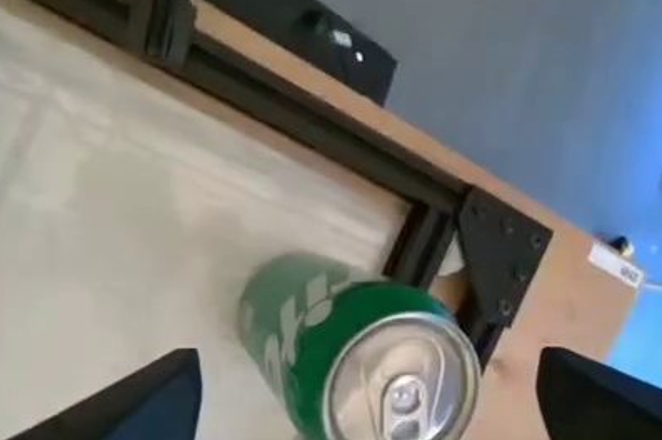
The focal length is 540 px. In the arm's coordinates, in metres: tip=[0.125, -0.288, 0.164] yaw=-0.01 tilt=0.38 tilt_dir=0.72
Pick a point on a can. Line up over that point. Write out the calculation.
Can: at (361, 349)
Going straight down, the gripper lands at: (283, 312)
Gap right in the picture ~ 0.015 m
Gap up in the picture ~ -0.007 m
Picture right, in the arm's axes = (cos(yaw), sin(yaw)) = (cos(-0.01), sin(-0.01)) = (1.000, -0.010)
Picture up, in the arm's axes = (-sin(yaw), cos(yaw)) = (0.010, 1.000)
Move = gap right * picture right + gap up * picture up = 0.015 * (1.000, -0.010) + (-0.007) * (0.010, 1.000) = (0.015, -0.007) m
New position = tip + move = (0.125, -0.288) + (0.015, -0.007) = (0.140, -0.295) m
Distance to move = sqrt(0.015**2 + (-0.007)**2) = 0.017 m
Lined up to begin with (within 0.02 m)? 0.017 < 0.02, so yes
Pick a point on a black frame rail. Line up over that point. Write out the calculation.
Black frame rail: at (142, 19)
Going straight down, the gripper lands at: (283, 312)
Gap right in the picture ~ -0.046 m
Gap up in the picture ~ 0.115 m
Picture right, in the arm's axes = (cos(yaw), sin(yaw)) = (cos(-0.01), sin(-0.01)) = (1.000, -0.010)
Picture up, in the arm's axes = (-sin(yaw), cos(yaw)) = (0.010, 1.000)
Move = gap right * picture right + gap up * picture up = -0.046 * (1.000, -0.010) + 0.115 * (0.010, 1.000) = (-0.045, 0.115) m
New position = tip + move = (0.125, -0.288) + (-0.045, 0.115) = (0.080, -0.173) m
Distance to move = sqrt((-0.045)**2 + 0.115**2) = 0.123 m
Lined up to begin with (within 0.02 m)? 0.123 >= 0.02, so no
